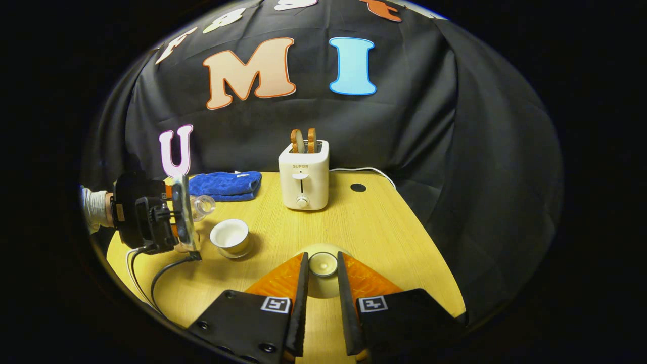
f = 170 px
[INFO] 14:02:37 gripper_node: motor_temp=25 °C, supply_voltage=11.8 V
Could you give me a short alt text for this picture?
A wrist-camera view of a gripper over a wooden table with a white toaster, a blue cloth and a small bowl, in front of a black curtain hung with colourful letters.
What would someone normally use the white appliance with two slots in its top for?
It is normally used for toasting slices of bread.
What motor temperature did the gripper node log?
The gripper node logged a motor temperature of 25 °C.
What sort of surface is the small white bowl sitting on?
A light yellowish wooden table.
How far is the towel at pixel (225,185) located from the point at pixel (322,264) in centimeters? Just the number.
51.8
Based on this photo, what's the distance between the spot at (252,218) and the point at pixel (229,236) in centimeters? Just the number.
11.6
What depth does the camera see the spot at (360,150) at in centimeters? Just the number.
58.1
The towel at pixel (225,185) is it farther from camera than the toaster at pixel (304,174)? True or false?
true
